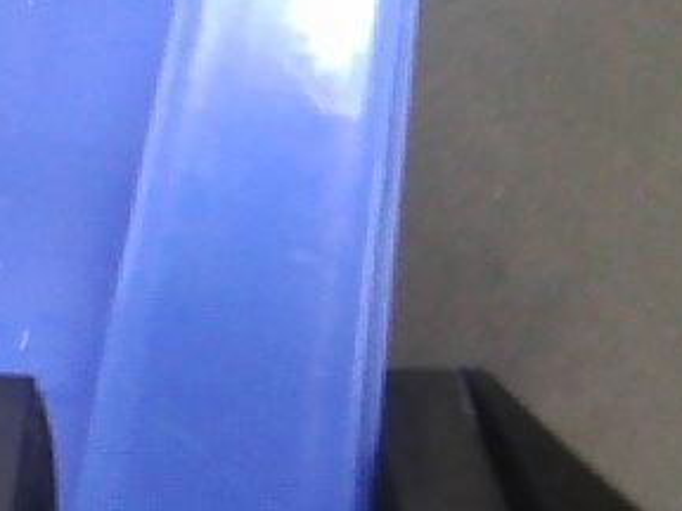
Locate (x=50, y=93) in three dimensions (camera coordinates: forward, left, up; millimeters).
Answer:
(294, 74, 41)

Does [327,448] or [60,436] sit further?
[60,436]

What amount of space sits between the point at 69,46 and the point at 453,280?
201mm

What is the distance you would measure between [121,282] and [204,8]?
0.096 ft

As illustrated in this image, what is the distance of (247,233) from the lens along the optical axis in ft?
0.346

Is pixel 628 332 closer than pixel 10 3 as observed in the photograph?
No

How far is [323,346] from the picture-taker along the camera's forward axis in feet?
0.337

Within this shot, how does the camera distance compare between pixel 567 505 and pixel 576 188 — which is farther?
pixel 576 188

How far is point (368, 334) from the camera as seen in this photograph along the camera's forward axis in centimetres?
10.5

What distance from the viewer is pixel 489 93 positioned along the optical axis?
0.493 m

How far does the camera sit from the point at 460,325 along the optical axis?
0.449 metres

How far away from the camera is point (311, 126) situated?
110mm

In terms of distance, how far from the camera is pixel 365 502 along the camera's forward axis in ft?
0.331

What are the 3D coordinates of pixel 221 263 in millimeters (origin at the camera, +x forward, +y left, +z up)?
(104, 11, -1)

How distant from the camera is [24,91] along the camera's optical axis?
294mm

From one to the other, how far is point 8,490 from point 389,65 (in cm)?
5.3

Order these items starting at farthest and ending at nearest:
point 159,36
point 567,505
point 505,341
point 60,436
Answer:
1. point 505,341
2. point 159,36
3. point 60,436
4. point 567,505

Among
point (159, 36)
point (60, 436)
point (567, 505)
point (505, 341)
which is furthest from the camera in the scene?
point (505, 341)

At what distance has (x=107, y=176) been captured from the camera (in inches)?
11.37

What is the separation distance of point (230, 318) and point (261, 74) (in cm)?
2.4

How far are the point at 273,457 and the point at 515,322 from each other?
364 millimetres

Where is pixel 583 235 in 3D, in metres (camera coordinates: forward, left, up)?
(0.476, -0.093, 0.009)

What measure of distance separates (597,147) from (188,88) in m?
0.403
